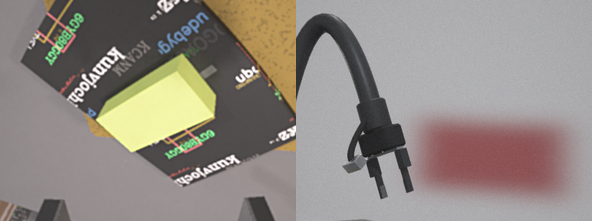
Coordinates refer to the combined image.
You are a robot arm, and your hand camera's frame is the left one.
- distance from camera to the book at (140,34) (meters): 0.18
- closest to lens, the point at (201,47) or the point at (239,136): point at (201,47)
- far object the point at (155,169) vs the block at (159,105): point at (155,169)
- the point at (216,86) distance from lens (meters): 0.19
